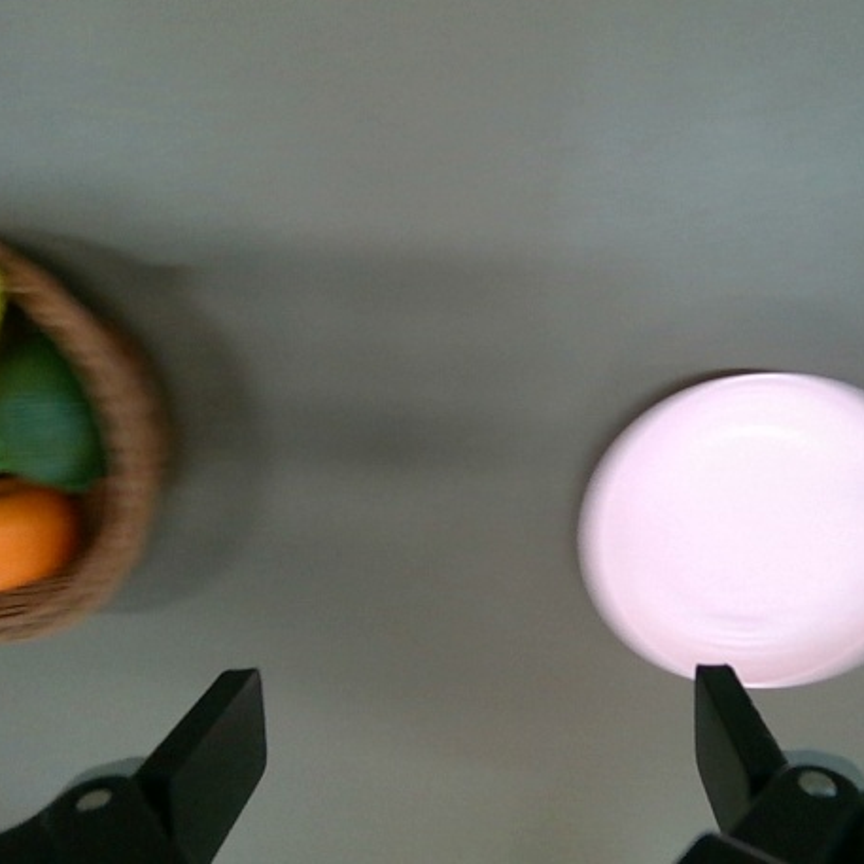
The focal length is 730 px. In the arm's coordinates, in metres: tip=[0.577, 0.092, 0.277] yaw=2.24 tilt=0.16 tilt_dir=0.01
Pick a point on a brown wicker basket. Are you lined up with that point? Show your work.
Brown wicker basket: at (114, 373)
Where the gripper would land: (552, 400)
Error right in the image ~ -0.223 m
Error up in the image ~ 0.028 m
Image right, in the arm's axes = (cos(yaw), sin(yaw)) = (cos(2.24), sin(2.24)) = (-0.620, 0.784)
Image up, in the arm's axes = (-sin(yaw), cos(yaw)) = (-0.784, -0.620)
Move = error right * image right + error up * image up = -0.223 * (-0.620, 0.784) + 0.028 * (-0.784, -0.620) = (0.116, -0.192) m
Goal = tip + move = (0.577, 0.092) + (0.116, -0.192) = (0.693, -0.100) m
Distance to move = sqrt(0.116**2 + (-0.192)**2) = 0.224 m
Lined up (within 0.02 m)? 0.224 >= 0.02, so no
